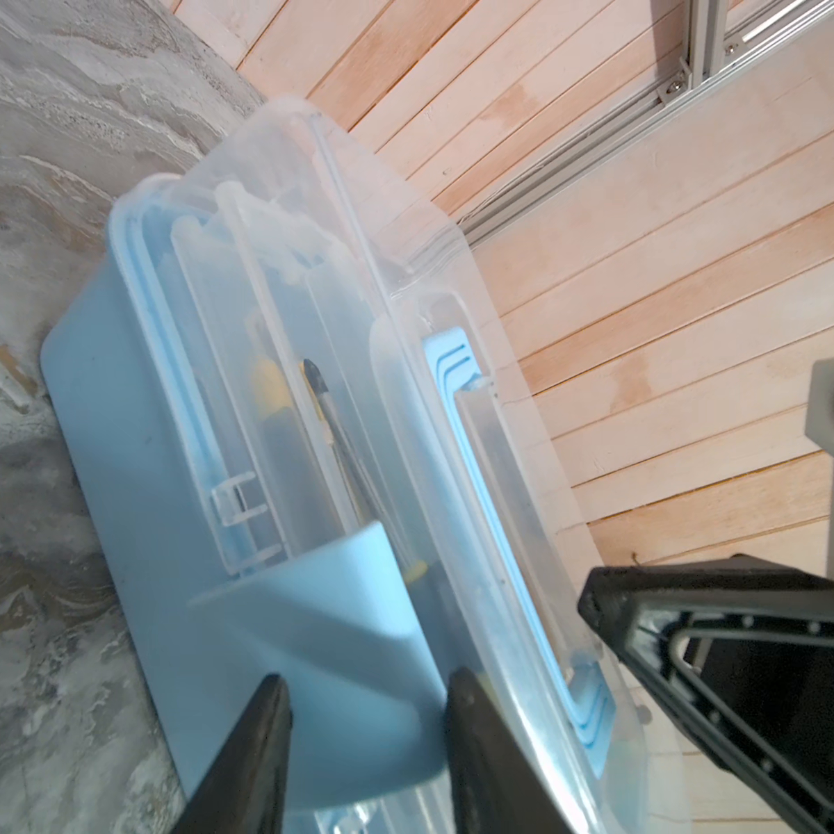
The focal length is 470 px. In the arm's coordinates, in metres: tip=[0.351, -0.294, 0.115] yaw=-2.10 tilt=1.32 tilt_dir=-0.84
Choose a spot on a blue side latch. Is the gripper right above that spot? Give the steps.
Blue side latch: pixel (341, 621)
Spot straight below the gripper: (362, 701)
Offset right in the image ≈ -0.009 m
Offset up in the image ≈ 0.012 m
Image right, in the arm's axes = (cos(yaw), sin(yaw)) = (cos(-2.10), sin(-2.10)) = (-0.505, -0.863)
Image up, in the arm's axes = (-sin(yaw), cos(yaw)) = (0.863, -0.505)
Move = offset right × image right + offset up × image up = -0.009 × (-0.505, -0.863) + 0.012 × (0.863, -0.505) = (0.015, 0.002) m
New position = tip + move = (0.351, -0.294) + (0.015, 0.002) = (0.366, -0.292) m
Distance to move = √(0.015² + 0.002²) = 0.015 m
Lined up (within 0.02 m)? 0.015 < 0.02, so yes
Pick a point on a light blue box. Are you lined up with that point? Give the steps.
Light blue box: pixel (146, 470)
Spot straight below the gripper: (362, 701)
Offset right in the image ≈ -0.034 m
Offset up in the image ≈ 0.061 m
Image right, in the arm's axes = (cos(yaw), sin(yaw)) = (cos(-2.10), sin(-2.10)) = (-0.505, -0.863)
Image up, in the arm's axes = (-sin(yaw), cos(yaw)) = (0.863, -0.505)
Move = offset right × image right + offset up × image up = -0.034 × (-0.505, -0.863) + 0.061 × (0.863, -0.505) = (0.070, -0.001) m
New position = tip + move = (0.351, -0.294) + (0.070, -0.001) = (0.421, -0.295) m
Distance to move = √(0.070² + (-0.001)²) = 0.070 m
Lined up (within 0.02 m)? 0.070 ≥ 0.02, so no
